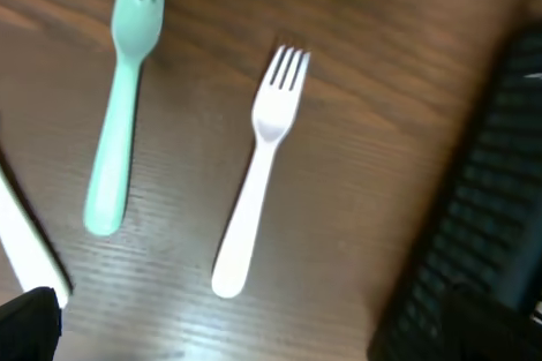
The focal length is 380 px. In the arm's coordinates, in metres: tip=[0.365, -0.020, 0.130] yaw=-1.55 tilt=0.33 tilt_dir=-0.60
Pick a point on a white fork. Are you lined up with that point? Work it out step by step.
White fork: pixel (260, 170)
Spot straight below the gripper: (214, 181)
Offset right in the image ~ 0.028 m
Offset up in the image ~ 0.007 m
Image right, in the arm's axes = (cos(yaw), sin(yaw)) = (cos(-1.55), sin(-1.55)) = (0.021, -1.000)
Image up, in the arm's axes = (-sin(yaw), cos(yaw)) = (1.000, 0.021)
Move = offset right * image right + offset up * image up = 0.028 * (0.021, -1.000) + 0.007 * (1.000, 0.021) = (0.008, -0.028) m
Target = tip + move = (0.365, -0.020) + (0.008, -0.028) = (0.373, -0.048) m
Distance to move = sqrt(0.008**2 + (-0.028)**2) = 0.029 m
Lined up (within 0.02 m)? 0.029 >= 0.02, so no
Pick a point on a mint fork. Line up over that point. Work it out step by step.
Mint fork: pixel (119, 112)
Spot straight below the gripper: (214, 181)
Offset right in the image ~ -0.052 m
Offset up in the image ~ 0.042 m
Image right, in the arm's axes = (cos(yaw), sin(yaw)) = (cos(-1.55), sin(-1.55)) = (0.021, -1.000)
Image up, in the arm's axes = (-sin(yaw), cos(yaw)) = (1.000, 0.021)
Move = offset right * image right + offset up * image up = -0.052 * (0.021, -1.000) + 0.042 * (1.000, 0.021) = (0.041, 0.053) m
Target = tip + move = (0.365, -0.020) + (0.041, 0.053) = (0.406, 0.033) m
Distance to move = sqrt(0.041**2 + 0.053**2) = 0.067 m
Lined up already (within 0.02 m)? 0.067 >= 0.02, so no
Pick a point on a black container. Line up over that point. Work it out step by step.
Black container: pixel (512, 193)
Spot straight below the gripper: (214, 181)
Offset right in the image ~ 0.160 m
Offset up in the image ~ 0.002 m
Image right, in the arm's axes = (cos(yaw), sin(yaw)) = (cos(-1.55), sin(-1.55)) = (0.021, -1.000)
Image up, in the arm's axes = (-sin(yaw), cos(yaw)) = (1.000, 0.021)
Move = offset right * image right + offset up * image up = 0.160 * (0.021, -1.000) + 0.002 * (1.000, 0.021) = (0.005, -0.160) m
Target = tip + move = (0.365, -0.020) + (0.005, -0.160) = (0.370, -0.180) m
Distance to move = sqrt(0.005**2 + (-0.160)**2) = 0.160 m
Lined up already (within 0.02 m)? 0.160 >= 0.02, so no
